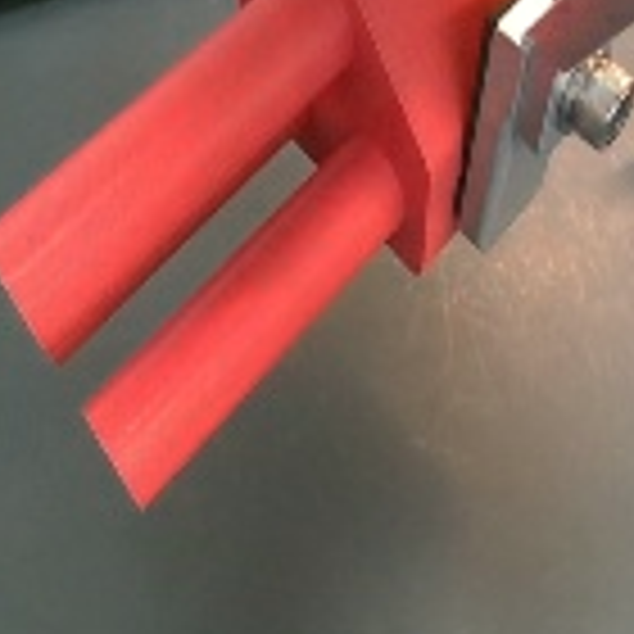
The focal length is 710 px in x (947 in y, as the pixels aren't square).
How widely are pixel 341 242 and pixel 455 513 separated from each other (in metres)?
0.079

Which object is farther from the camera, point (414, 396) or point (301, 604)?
point (414, 396)

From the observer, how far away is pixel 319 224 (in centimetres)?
12.0

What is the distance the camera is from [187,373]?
0.360ft

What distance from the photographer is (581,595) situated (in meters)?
0.169

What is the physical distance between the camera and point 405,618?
0.168 metres

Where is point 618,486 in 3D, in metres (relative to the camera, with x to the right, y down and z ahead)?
(0.076, 0.032, 0.180)

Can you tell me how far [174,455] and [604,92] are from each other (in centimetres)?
7.7

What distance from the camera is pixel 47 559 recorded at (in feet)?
0.573

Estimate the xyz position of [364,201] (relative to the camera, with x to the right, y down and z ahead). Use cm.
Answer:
(0.8, -1.5, 12.3)

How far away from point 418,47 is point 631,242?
0.125 meters

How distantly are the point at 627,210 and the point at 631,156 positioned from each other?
18 mm

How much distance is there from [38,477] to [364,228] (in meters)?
0.107

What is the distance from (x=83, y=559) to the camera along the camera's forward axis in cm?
17.5

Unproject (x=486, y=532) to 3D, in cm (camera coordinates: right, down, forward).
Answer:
(4.2, 3.9, 17.6)

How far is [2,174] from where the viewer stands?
0.225m

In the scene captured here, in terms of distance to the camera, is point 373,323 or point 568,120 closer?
point 568,120

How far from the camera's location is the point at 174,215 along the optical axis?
0.105 m

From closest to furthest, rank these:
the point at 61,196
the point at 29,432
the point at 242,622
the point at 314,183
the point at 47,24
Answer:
1. the point at 61,196
2. the point at 314,183
3. the point at 242,622
4. the point at 29,432
5. the point at 47,24

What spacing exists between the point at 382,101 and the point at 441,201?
1.8 centimetres

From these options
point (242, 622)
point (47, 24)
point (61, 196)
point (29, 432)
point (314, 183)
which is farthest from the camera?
point (47, 24)

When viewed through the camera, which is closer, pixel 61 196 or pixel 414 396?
pixel 61 196

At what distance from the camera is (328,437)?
187mm
